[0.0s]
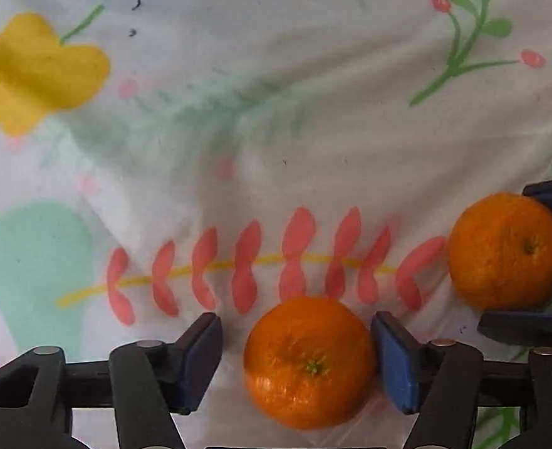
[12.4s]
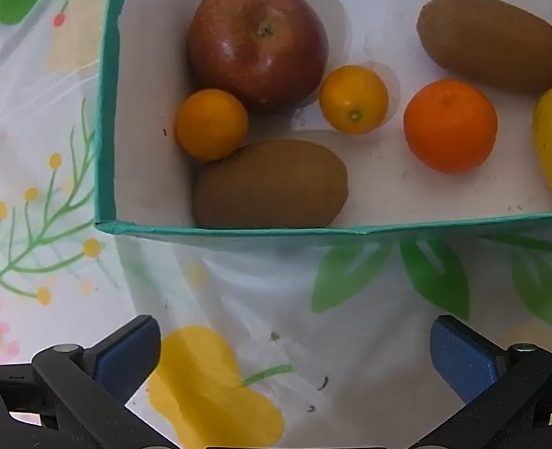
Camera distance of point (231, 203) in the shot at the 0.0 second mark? ~173 mm
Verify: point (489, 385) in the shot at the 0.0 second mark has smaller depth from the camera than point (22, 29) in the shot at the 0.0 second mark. Yes
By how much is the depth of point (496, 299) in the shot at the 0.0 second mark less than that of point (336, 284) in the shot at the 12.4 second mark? 83 mm
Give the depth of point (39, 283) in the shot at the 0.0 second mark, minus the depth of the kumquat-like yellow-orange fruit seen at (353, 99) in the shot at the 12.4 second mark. -32 mm
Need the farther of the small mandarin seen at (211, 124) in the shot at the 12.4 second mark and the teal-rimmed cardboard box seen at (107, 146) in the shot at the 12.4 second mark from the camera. The small mandarin
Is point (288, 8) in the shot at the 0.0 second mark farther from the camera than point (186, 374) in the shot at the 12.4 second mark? No
